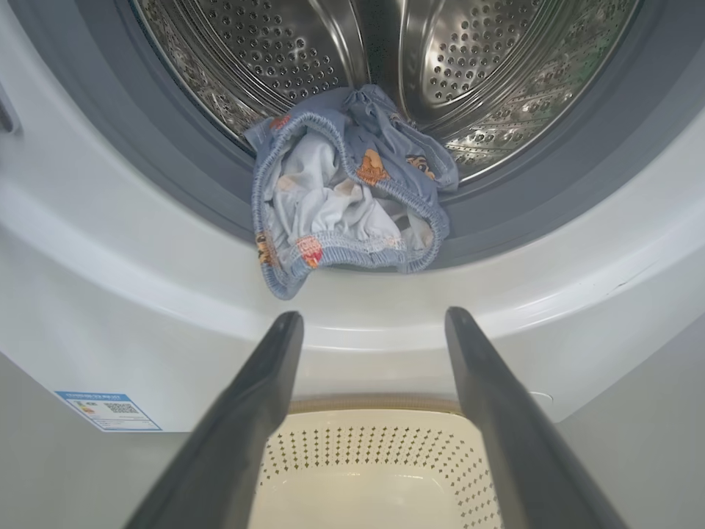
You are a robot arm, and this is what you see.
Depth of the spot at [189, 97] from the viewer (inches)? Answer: roughly 9.5 inches
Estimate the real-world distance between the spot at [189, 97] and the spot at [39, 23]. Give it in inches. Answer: roughly 3.9 inches
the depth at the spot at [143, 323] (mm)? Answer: roughly 268 millimetres
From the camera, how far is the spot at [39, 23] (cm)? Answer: roughly 14.5 centimetres
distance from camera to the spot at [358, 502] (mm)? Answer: roughly 416 millimetres
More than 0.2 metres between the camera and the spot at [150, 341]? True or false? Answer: true
